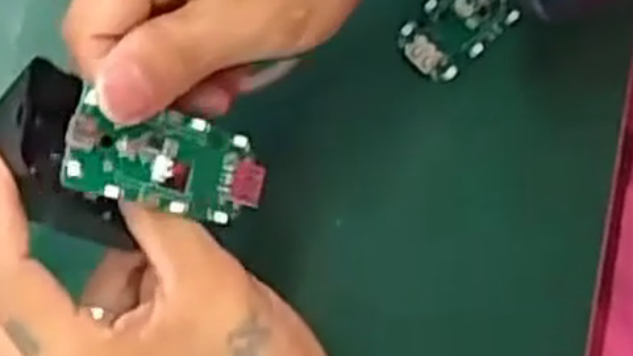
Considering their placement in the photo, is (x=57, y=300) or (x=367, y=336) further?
(x=367, y=336)

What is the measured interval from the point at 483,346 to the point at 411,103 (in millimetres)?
101

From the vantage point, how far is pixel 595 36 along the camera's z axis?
42.9 cm

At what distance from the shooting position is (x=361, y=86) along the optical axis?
39.4 cm

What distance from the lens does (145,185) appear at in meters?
0.295

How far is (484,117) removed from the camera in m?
0.412

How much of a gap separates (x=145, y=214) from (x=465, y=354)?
5.82 inches

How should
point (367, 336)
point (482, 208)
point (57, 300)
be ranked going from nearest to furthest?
point (57, 300), point (367, 336), point (482, 208)

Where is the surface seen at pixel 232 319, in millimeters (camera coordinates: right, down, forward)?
(-25, 43, 293)

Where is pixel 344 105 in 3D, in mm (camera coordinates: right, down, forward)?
(11, -28, 391)

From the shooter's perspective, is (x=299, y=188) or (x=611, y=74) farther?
(x=611, y=74)

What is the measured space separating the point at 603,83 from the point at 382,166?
0.108m

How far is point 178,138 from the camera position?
0.988 feet

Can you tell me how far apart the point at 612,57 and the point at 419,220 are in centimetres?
11.3

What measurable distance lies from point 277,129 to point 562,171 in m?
0.126

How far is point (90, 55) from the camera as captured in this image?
0.284 meters

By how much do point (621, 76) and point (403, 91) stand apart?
10.0 centimetres

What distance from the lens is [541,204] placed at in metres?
0.414

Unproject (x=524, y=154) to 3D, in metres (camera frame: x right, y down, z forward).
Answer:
(0.086, -0.010, 0.416)

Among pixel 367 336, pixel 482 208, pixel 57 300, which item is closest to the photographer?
pixel 57 300

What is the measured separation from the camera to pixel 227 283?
30.0 centimetres

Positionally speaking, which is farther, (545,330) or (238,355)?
(545,330)

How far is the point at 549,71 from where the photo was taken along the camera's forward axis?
1.389 feet
